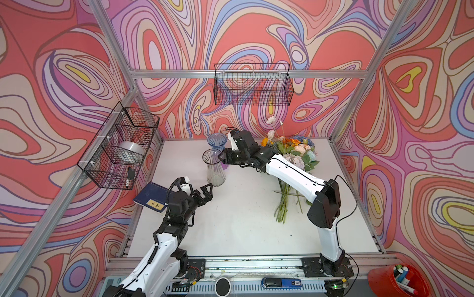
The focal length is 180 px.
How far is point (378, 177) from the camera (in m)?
0.874
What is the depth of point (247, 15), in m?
0.771
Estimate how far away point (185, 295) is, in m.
0.686
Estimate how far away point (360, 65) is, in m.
0.925
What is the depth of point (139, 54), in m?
0.864
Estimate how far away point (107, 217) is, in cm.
76.6
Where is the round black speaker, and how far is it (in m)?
(222, 286), 0.663 m
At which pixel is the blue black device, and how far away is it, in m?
(268, 283), 0.665 m
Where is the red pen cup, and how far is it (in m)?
(400, 279), 0.665 m
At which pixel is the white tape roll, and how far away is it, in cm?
(131, 152), 71.2 cm
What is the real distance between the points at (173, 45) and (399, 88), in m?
1.016
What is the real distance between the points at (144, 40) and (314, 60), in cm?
81.5
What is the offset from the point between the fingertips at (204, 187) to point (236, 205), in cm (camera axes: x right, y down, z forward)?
14.8, 10.8, 9.9
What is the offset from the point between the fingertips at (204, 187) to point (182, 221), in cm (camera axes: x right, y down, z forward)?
-3.8, 8.3, -20.2
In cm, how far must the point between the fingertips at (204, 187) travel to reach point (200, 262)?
30.7
